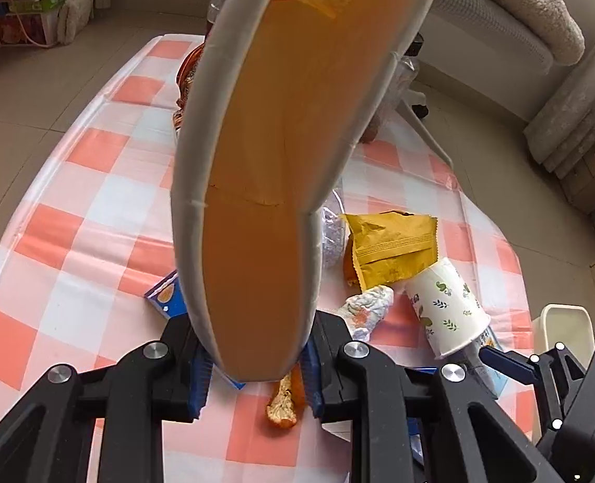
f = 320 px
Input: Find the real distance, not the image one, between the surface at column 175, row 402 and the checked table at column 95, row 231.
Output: 0.241 metres
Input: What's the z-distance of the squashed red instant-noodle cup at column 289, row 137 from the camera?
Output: 0.059 metres
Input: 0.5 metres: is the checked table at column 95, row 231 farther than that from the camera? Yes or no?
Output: no
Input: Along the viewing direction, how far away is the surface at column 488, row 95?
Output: 1.212 metres
